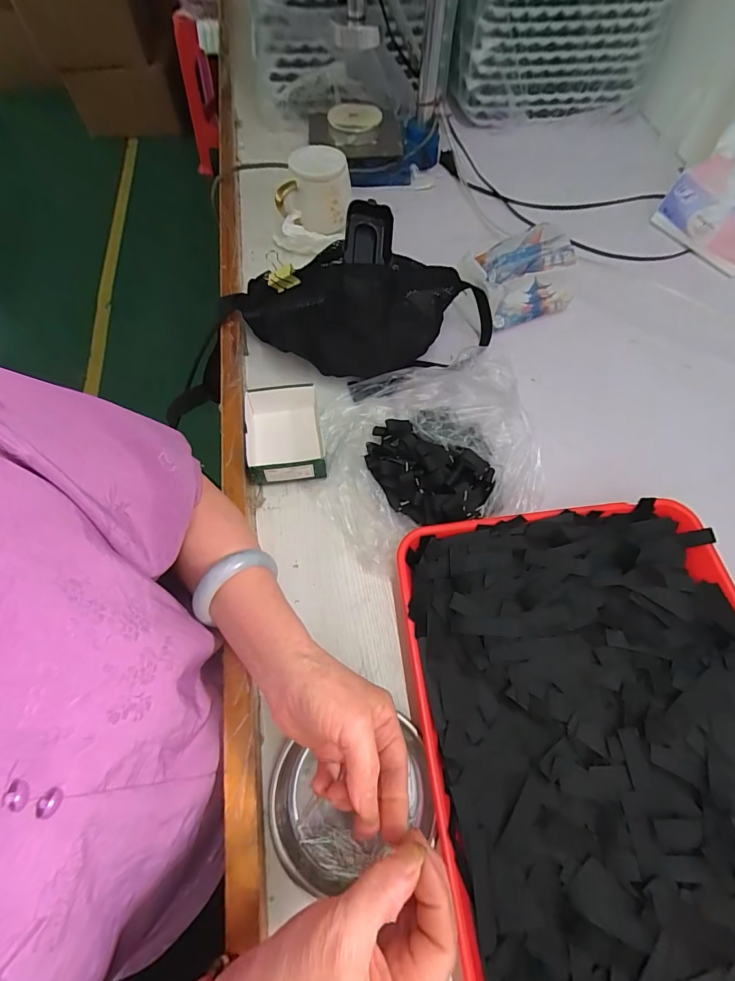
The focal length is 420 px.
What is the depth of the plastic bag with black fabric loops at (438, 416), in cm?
45.8
